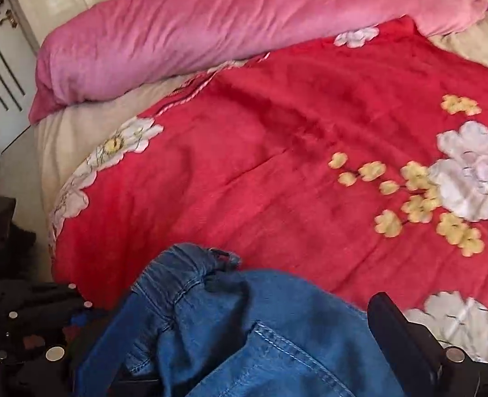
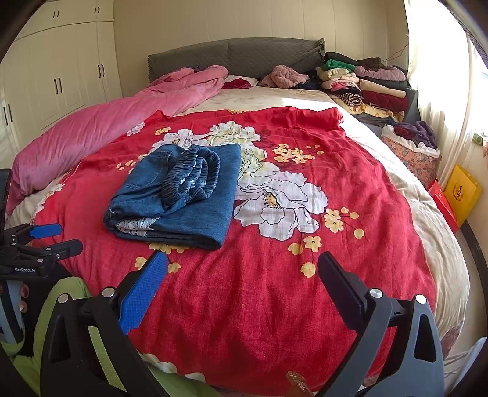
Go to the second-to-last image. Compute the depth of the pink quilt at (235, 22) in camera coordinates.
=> 386 mm
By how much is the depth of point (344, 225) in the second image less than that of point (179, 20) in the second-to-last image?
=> 146 mm
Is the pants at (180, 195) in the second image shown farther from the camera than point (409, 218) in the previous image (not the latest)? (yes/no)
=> yes
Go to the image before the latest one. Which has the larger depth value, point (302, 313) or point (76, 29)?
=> point (76, 29)
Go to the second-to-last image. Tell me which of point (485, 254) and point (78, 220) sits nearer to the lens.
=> point (485, 254)
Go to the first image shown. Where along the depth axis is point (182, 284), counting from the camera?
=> 145 mm
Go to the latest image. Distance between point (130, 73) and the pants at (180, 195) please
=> 3009 mm
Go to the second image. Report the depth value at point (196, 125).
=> 513 mm
